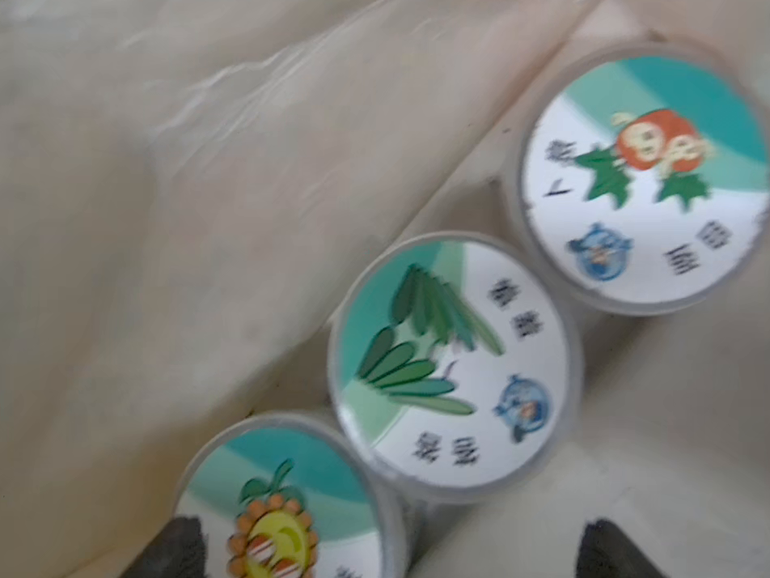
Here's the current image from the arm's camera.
### In this image, is the leaf-lid jar located at x=454, y=369 narrower than 4 cm?
no

### Tell me the distance from the camera to the leaf-lid jar located at x=454, y=369. No need to be exact.
The leaf-lid jar located at x=454, y=369 sits about 18 cm away.

### Please report the distance between the lens and the red-fruit jar located at x=646, y=179. No need to be exact.
Estimated at 17 cm.

